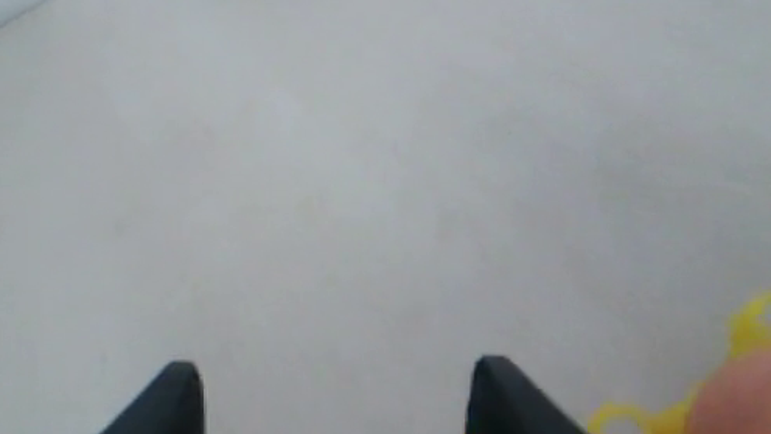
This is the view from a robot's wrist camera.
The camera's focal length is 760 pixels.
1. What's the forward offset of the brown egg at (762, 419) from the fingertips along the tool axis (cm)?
Approximately 2.9 centimeters.
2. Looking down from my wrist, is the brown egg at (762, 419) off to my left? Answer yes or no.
No.
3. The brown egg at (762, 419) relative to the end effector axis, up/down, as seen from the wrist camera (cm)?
Down 2.3 centimeters.
